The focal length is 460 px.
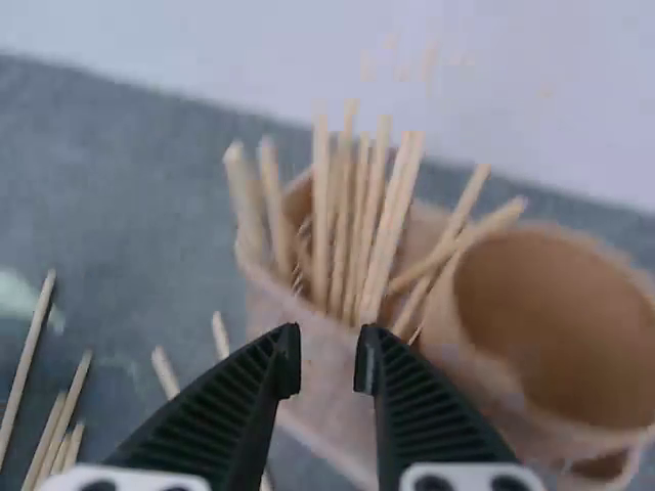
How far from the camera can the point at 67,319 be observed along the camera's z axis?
0.972ft

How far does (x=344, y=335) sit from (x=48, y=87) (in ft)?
1.334

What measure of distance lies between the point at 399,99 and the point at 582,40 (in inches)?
5.85

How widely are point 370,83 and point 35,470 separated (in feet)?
1.208

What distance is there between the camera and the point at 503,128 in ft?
1.381

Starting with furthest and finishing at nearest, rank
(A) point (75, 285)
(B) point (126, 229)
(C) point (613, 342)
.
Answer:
1. (B) point (126, 229)
2. (A) point (75, 285)
3. (C) point (613, 342)

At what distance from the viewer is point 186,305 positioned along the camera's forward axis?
0.315 metres

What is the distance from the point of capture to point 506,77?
38.4cm

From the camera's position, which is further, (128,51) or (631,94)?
(128,51)

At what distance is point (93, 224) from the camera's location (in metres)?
0.340

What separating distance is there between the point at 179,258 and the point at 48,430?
0.131 m

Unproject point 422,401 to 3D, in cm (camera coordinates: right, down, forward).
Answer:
(1.7, 3.2, 9.4)

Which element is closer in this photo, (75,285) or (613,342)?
(613,342)

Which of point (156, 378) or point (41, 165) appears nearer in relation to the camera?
point (156, 378)

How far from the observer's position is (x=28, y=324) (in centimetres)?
29.0

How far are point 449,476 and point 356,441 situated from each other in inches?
6.86

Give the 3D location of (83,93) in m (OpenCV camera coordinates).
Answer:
(-0.230, -0.138, 0.419)

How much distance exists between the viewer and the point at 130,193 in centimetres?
36.2

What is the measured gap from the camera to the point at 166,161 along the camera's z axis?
0.388 m

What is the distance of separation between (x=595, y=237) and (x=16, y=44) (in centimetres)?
57.5

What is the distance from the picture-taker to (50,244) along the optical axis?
0.325 m

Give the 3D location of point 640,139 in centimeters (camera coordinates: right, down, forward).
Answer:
(26.2, -9.2, 40.0)

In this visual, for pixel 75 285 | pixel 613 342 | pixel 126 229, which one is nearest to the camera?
pixel 613 342
